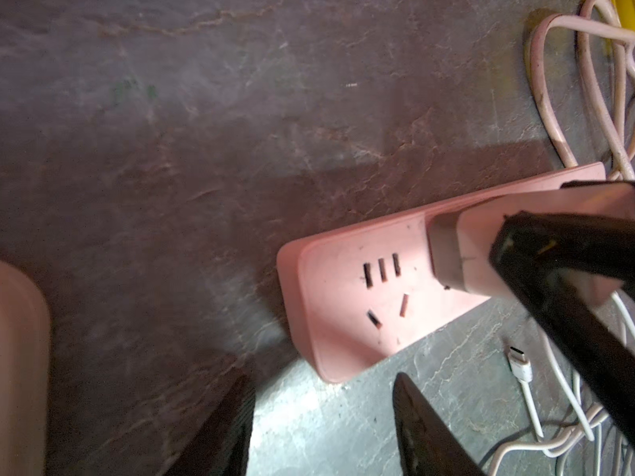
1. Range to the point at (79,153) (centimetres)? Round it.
8 centimetres
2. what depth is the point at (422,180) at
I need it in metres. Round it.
0.14 metres
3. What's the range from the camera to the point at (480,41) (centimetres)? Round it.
16 centimetres
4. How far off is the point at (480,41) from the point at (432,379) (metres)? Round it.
0.19 metres
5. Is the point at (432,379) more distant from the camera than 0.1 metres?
Yes
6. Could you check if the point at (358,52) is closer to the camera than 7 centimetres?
No
